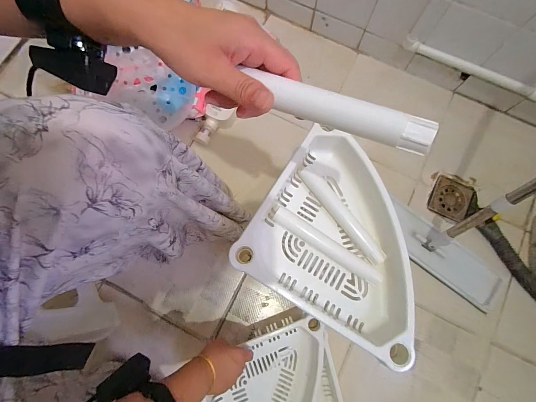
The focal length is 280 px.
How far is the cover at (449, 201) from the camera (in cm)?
76.0
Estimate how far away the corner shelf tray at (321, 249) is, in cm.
43.0
